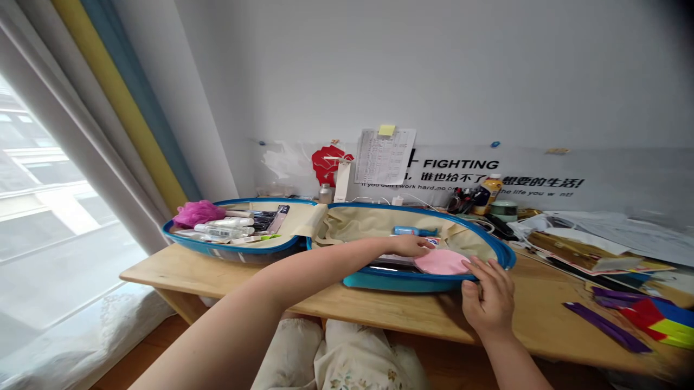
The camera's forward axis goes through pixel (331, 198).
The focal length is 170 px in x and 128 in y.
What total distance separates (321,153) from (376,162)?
0.822 feet

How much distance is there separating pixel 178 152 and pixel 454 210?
3.828 ft

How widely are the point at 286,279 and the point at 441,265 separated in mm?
315

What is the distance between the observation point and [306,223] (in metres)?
0.439

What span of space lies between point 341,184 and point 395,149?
29.7cm

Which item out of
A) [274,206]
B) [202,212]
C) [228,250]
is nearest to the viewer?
[228,250]

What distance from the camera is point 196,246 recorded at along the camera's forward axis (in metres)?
0.405

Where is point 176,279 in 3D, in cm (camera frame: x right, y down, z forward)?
(-35.4, 24.6, 39.1)

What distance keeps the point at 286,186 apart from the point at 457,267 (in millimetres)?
794

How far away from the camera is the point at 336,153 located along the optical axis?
75.5 centimetres

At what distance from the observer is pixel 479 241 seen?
430mm

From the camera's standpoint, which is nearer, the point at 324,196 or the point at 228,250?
the point at 228,250

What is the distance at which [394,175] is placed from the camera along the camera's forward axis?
0.776 m

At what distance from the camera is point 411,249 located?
1.050 feet

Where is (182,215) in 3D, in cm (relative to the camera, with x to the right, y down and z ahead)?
(-42.6, 6.6, 49.1)

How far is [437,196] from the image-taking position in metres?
0.795

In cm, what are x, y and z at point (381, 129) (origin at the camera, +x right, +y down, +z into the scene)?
(19.6, -35.4, 66.6)

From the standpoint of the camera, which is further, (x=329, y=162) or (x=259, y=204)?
(x=329, y=162)

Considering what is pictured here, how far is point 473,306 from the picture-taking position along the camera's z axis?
0.265 meters

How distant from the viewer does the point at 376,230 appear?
1.893 feet

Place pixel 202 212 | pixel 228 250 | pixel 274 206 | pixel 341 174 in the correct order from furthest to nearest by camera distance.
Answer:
pixel 341 174
pixel 274 206
pixel 202 212
pixel 228 250

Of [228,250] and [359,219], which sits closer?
[228,250]

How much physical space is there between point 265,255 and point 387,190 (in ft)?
2.155
